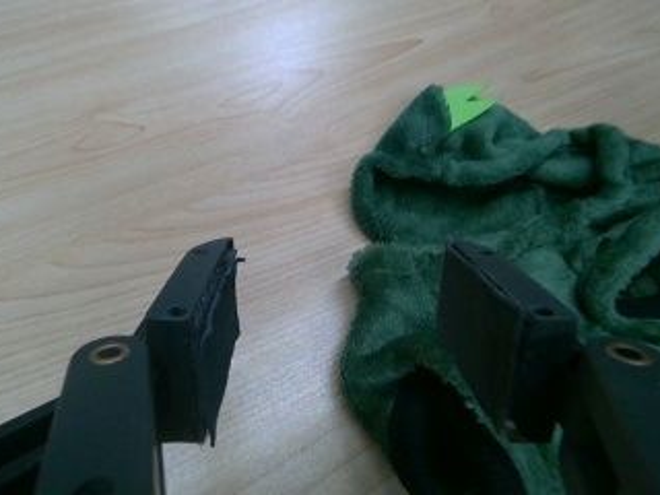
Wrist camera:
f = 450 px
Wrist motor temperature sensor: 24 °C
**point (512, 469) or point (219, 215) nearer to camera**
Point (512, 469).

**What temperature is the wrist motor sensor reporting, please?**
24 °C

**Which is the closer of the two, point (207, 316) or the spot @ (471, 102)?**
Point (207, 316).

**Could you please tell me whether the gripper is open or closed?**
The gripper is open, with a clear gap between its jaws.

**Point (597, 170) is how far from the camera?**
~198mm.

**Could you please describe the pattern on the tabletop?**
The surface has a light wood-grain pattern.

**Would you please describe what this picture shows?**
A robot gripper with two black jaws is positioned over a light wooden surface, with a fuzzy dark green garment with a bright green jagged trim lying on the right.

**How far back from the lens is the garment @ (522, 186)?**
~209mm.

